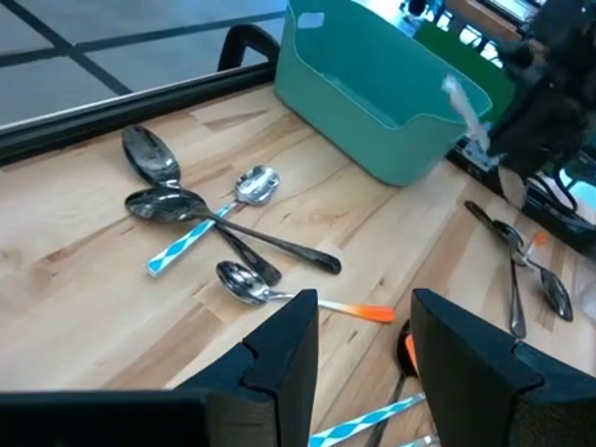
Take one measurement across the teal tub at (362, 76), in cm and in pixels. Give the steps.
Physical size: about 25.2 cm
Edge pixels: (286, 26), (450, 149)
Size in pixels = sqrt((450 - 286)^2 + (149 - 26)^2) = 205 px
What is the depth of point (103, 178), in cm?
37.1
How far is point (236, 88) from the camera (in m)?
0.55
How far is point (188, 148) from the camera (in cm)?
44.2
